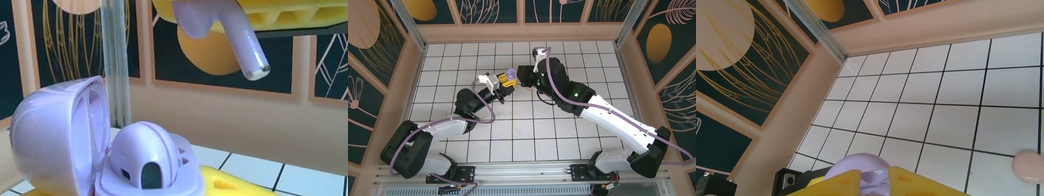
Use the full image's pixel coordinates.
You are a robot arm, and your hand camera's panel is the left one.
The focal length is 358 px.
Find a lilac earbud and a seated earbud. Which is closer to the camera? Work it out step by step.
Lilac earbud: at (247, 42), depth: about 8.8 cm
Seated earbud: at (144, 162), depth: about 6.0 cm
Compare the depths: 6.0 < 8.8
Closer: seated earbud
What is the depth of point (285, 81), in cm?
70.0
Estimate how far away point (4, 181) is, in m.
0.639
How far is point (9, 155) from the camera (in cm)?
65.0
